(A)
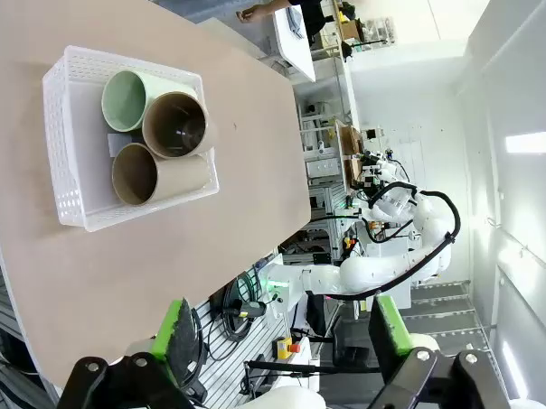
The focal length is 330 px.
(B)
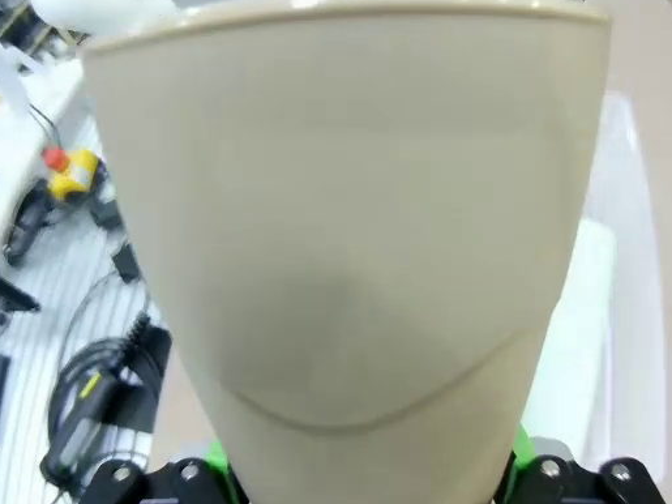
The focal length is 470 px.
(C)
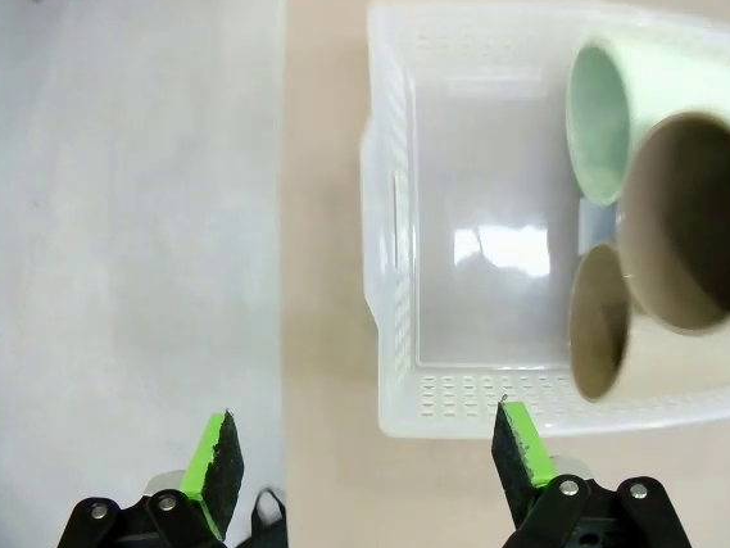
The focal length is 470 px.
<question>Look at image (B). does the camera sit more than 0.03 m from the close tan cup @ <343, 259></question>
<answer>Yes</answer>
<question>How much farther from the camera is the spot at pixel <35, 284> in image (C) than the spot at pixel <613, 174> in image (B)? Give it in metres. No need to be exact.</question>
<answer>0.98 m</answer>
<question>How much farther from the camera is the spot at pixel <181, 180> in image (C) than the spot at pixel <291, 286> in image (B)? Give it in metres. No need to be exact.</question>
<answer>1.17 m</answer>
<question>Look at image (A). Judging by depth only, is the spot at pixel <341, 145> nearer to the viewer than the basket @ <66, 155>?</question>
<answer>No</answer>
